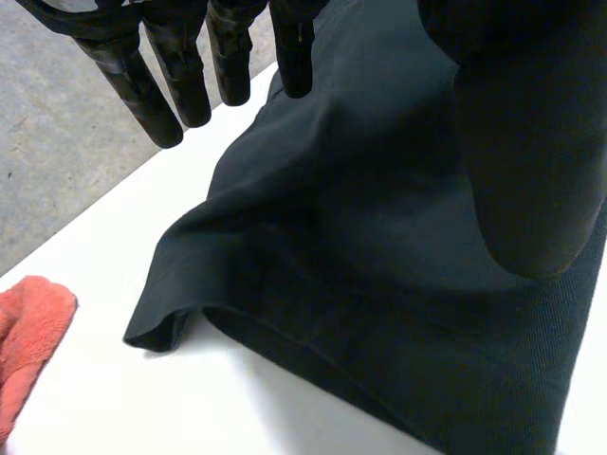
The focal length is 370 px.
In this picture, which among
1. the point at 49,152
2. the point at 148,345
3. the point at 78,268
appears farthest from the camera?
the point at 49,152

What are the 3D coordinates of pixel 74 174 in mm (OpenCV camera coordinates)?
(-356, -87, 571)

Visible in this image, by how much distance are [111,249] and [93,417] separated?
0.207 m

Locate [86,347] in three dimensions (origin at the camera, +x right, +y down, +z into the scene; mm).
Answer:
(-163, 88, 277)

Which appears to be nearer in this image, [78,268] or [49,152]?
[78,268]

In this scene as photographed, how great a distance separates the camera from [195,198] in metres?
0.394

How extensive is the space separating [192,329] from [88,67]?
496 mm

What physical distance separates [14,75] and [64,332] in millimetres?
403

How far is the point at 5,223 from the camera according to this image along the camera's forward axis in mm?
537

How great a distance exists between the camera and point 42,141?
536mm

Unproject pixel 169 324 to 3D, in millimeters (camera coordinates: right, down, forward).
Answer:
(-86, 60, 236)

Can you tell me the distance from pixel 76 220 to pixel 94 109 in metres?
0.172

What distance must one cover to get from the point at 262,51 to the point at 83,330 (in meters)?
0.599

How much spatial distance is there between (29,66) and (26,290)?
0.340 m

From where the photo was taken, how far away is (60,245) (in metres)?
0.503

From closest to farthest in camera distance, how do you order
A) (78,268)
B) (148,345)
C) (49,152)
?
(148,345) < (78,268) < (49,152)

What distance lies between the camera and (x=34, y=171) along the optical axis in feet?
1.772

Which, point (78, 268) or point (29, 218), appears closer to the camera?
point (78, 268)

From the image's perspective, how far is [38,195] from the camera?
0.551 m

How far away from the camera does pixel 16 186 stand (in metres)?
0.532

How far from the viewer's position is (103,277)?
352mm

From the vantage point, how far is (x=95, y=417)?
224 millimetres

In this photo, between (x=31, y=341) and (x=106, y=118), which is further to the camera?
(x=106, y=118)
